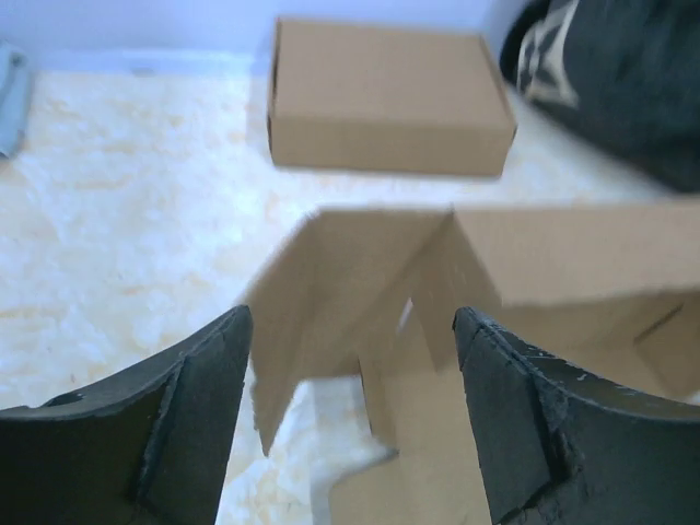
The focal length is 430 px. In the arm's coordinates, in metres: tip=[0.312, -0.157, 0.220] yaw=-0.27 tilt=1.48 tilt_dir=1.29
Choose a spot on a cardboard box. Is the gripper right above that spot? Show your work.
Cardboard box: at (377, 98)
Going straight down, the gripper lands at: (331, 446)
Offset right in the image ≈ 0.033 m
Offset up in the image ≈ 0.331 m
Image right, in the arm's axes = (cos(yaw), sin(yaw)) = (cos(-0.27), sin(-0.27)) = (0.964, -0.267)
Image up, in the arm's axes = (-sin(yaw), cos(yaw)) = (0.267, 0.964)
Move = offset right × image right + offset up × image up = 0.033 × (0.964, -0.267) + 0.331 × (0.267, 0.964) = (0.120, 0.310) m
New position = tip + move = (0.312, -0.157) + (0.120, 0.310) = (0.432, 0.153) m
Distance to move = √(0.120² + 0.310²) = 0.332 m
Lined up (within 0.02 m)? 0.332 ≥ 0.02, so no
